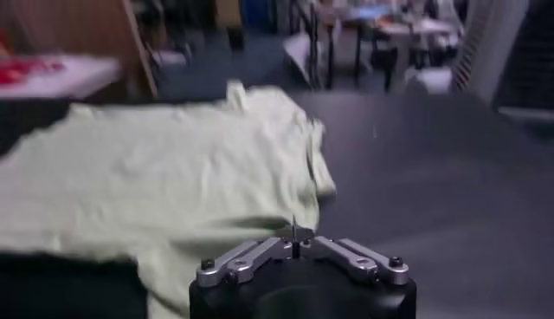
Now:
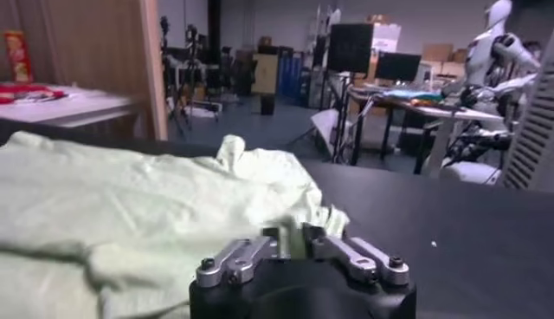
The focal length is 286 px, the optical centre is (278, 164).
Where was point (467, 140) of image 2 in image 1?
[427, 50]
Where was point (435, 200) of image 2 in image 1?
[381, 109]
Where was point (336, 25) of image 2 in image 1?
out of view
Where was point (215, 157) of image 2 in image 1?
[224, 102]
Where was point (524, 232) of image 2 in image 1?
[431, 120]
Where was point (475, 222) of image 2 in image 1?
[404, 118]
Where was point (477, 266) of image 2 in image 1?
[398, 142]
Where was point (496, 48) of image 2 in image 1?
out of view
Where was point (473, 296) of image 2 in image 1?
[392, 155]
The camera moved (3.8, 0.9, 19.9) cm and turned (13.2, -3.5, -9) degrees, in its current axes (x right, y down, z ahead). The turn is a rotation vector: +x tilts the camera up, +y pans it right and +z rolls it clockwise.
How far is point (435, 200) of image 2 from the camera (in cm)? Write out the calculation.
Match in image 1: (381, 109)
Lens distortion: small
Without the rotation = (381, 109) rotated by (-13.2, 3.5, 9) degrees = (402, 193)
Parallax in x = 402 - 435 = -33 px
Pixels from centre = 402 - 278 = 124 px
Depth = (focal length * move right - pixels from centre * move ahead) / parallax = (286 * 3.8 - 124 * 19.9) / (-33) = (1086.8 - 2467.6) / (-33) = -1380.8 / (-33) = 41.8 cm
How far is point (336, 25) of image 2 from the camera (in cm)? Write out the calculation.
Match in image 1: out of view, so can't triangulate
Estimated depth ≈ 199.9 cm
